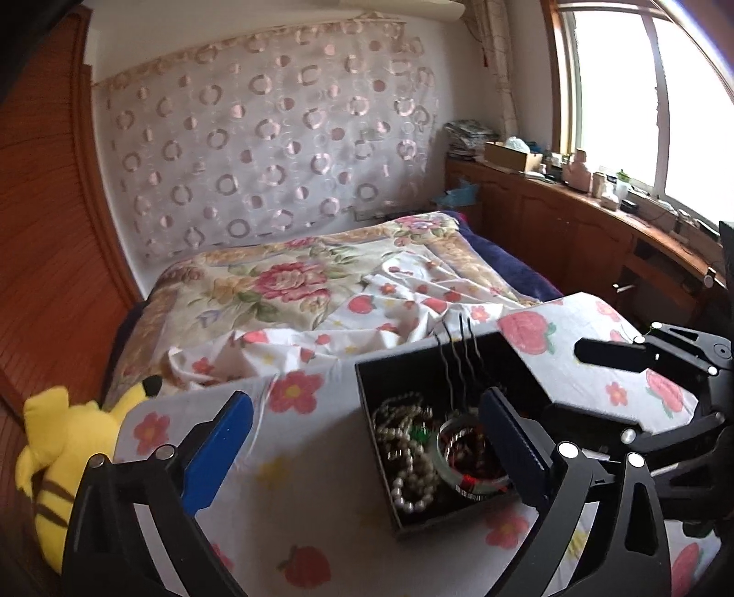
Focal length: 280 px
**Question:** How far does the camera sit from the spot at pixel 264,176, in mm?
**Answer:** 1588mm

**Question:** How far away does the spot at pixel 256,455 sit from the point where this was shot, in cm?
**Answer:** 20.2cm

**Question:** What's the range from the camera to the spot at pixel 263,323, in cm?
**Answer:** 76.7cm

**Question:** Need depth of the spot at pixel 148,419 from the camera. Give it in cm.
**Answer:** 22.2cm

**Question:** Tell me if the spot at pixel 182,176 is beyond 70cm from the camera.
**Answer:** yes

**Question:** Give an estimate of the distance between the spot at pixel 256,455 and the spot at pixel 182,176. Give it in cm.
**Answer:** 188.5cm

